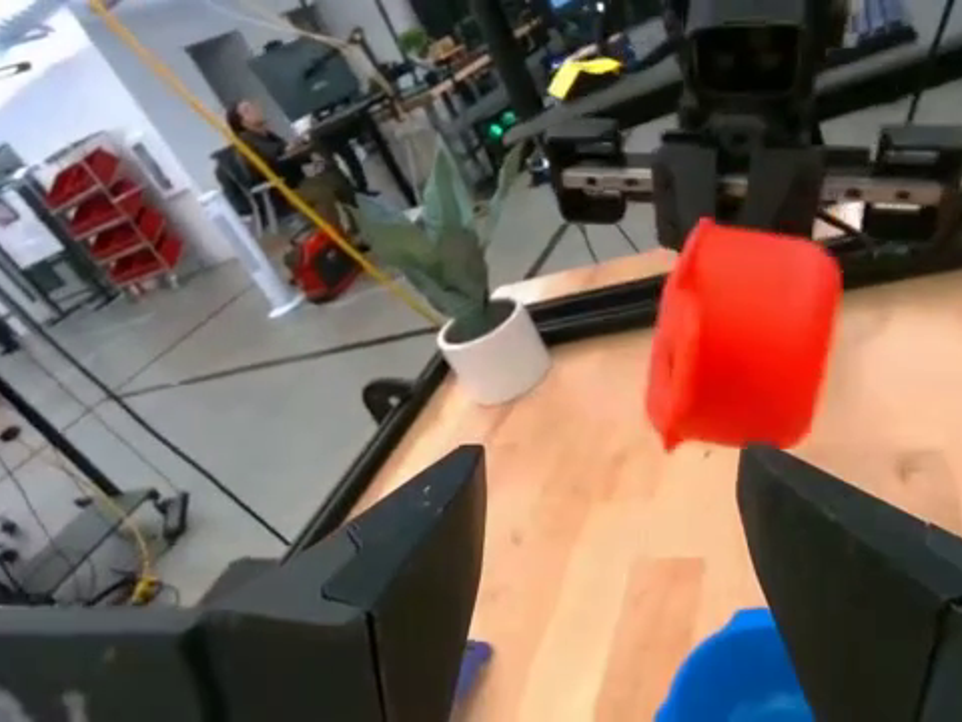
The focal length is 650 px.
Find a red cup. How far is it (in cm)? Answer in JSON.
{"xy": [746, 329], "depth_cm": 19.3}
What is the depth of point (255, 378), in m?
3.782
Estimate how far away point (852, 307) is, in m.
0.544
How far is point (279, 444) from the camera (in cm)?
293.4
